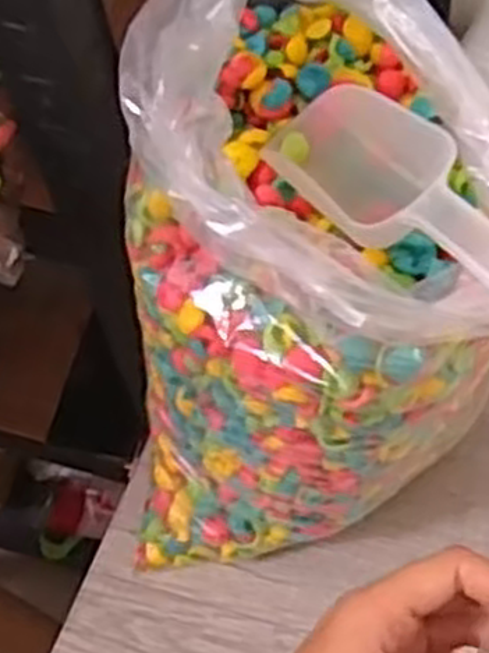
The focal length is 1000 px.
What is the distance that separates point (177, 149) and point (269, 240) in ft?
0.16

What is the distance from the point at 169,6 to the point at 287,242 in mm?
120

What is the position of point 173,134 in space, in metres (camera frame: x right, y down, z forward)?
(-0.025, -0.069, 0.370)

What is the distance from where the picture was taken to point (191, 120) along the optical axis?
0.37 m

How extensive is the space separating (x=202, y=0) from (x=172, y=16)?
14mm

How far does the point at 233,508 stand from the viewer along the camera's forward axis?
0.52 m

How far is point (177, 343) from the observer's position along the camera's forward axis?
42.9cm

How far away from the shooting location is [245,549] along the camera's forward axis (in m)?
0.53

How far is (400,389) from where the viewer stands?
391mm

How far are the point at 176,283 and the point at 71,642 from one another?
234mm

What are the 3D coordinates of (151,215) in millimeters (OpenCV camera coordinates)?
(-37, -44, 414)

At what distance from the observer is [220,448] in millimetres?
471

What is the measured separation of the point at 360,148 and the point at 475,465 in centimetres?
23.2

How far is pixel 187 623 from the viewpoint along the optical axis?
21.25 inches

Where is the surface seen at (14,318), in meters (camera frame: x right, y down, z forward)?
(-0.216, -0.006, 0.986)

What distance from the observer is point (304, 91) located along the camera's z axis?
447 mm

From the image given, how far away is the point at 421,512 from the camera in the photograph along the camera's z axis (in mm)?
562
